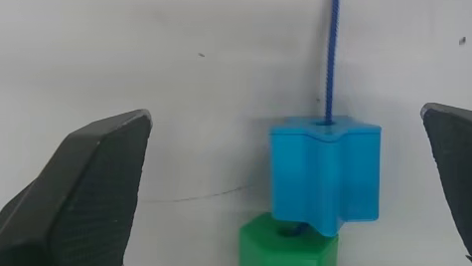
<question>I'd like to know the width of the light blue block at x=326, y=166.</question>
<answer>1.2 in</answer>
